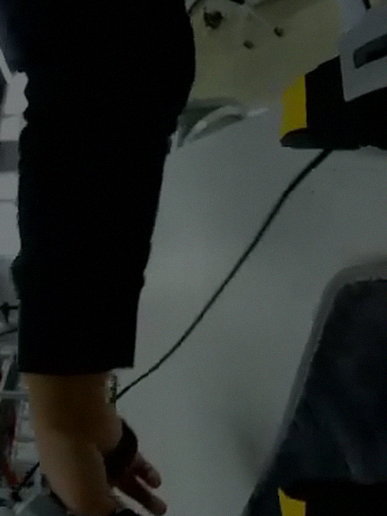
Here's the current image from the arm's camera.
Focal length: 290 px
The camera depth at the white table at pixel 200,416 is 0.321 metres.
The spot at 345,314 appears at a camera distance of 0.152 metres.
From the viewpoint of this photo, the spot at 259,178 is 0.268 metres away.
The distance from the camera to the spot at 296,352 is 0.201 metres.
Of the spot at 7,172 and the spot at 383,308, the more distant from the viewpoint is the spot at 7,172.
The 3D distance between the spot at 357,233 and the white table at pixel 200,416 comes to 0.280 metres.
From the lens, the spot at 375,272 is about 0.150 metres away.
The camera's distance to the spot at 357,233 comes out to 0.165 metres.
